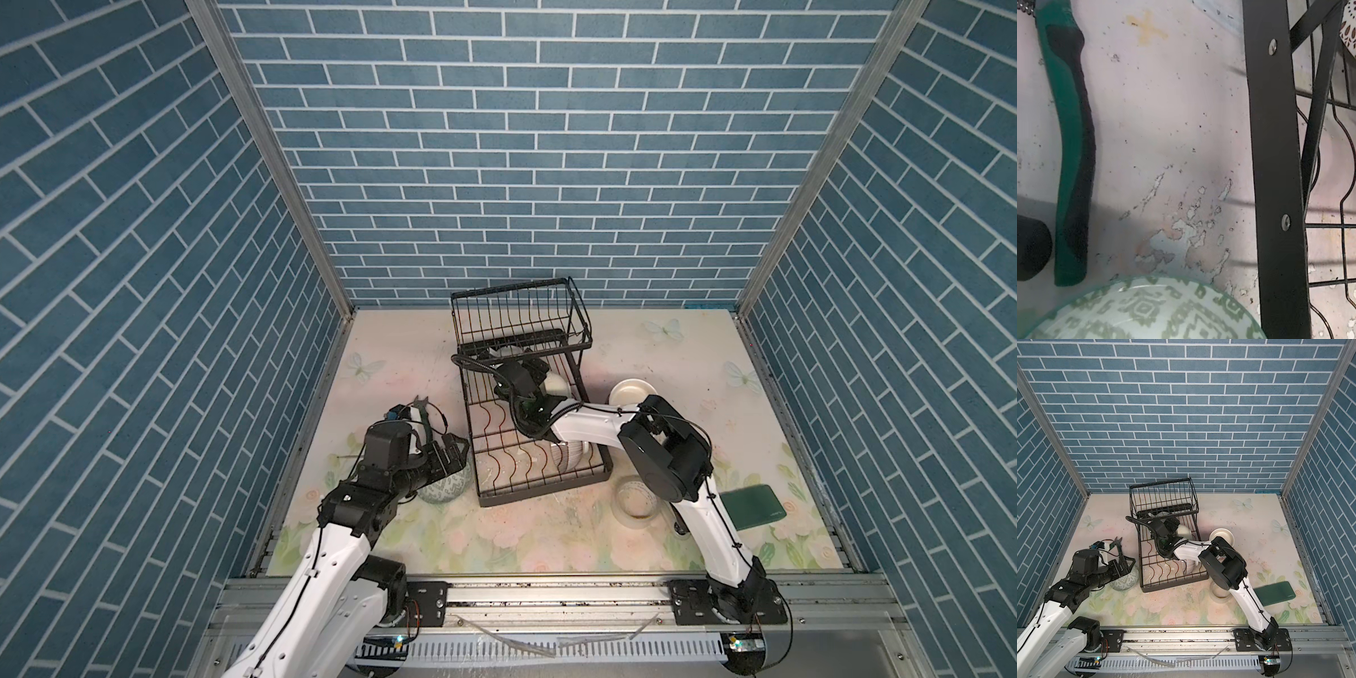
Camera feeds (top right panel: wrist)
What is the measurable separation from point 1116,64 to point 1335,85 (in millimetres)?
168

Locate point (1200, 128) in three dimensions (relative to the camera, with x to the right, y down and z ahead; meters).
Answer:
(0.011, -0.024, 0.242)

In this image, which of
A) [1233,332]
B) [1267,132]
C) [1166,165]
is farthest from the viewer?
[1166,165]

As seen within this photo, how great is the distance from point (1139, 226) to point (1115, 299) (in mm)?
61

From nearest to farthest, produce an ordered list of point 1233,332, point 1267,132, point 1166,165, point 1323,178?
point 1233,332
point 1267,132
point 1166,165
point 1323,178

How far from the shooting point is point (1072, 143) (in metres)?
0.200

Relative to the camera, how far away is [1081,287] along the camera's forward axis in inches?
7.79

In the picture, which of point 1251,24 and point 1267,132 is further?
point 1251,24

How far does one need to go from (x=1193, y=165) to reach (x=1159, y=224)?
0.042 meters

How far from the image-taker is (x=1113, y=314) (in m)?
0.170

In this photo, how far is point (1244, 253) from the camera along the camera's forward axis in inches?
8.86

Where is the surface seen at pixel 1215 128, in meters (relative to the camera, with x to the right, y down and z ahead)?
(0.021, -0.025, 0.246)

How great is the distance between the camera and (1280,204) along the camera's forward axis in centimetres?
18.7

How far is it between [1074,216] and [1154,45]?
4.60 inches

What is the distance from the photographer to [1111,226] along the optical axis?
21.0cm

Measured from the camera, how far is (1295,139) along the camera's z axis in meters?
0.181

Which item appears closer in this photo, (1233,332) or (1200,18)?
(1233,332)

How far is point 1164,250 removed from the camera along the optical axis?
21.3cm

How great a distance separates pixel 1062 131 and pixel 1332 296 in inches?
7.58

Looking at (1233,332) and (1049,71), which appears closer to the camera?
(1233,332)

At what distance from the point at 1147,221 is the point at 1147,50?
4.00 inches

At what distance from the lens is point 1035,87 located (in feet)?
0.730

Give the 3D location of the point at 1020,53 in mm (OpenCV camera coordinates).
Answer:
(-79, -53, 226)
